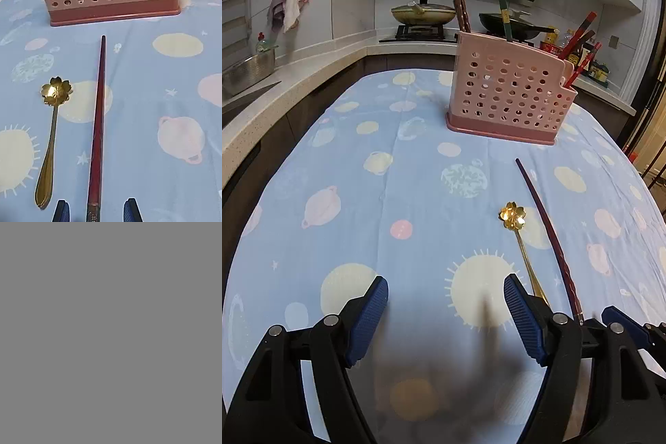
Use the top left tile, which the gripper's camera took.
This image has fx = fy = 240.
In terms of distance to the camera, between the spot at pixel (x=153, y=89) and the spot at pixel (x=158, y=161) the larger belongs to the spot at pixel (x=153, y=89).
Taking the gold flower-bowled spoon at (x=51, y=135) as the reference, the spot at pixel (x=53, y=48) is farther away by ten centimetres.
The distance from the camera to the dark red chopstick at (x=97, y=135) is eighteen centimetres.
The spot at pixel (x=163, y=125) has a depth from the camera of eighteen centimetres.
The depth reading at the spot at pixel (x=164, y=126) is seventeen centimetres.
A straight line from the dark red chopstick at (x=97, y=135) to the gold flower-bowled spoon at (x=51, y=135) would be four centimetres long.
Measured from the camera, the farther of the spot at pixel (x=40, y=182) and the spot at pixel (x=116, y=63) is the spot at pixel (x=116, y=63).
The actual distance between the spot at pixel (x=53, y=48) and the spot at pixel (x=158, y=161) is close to nineteen centimetres.
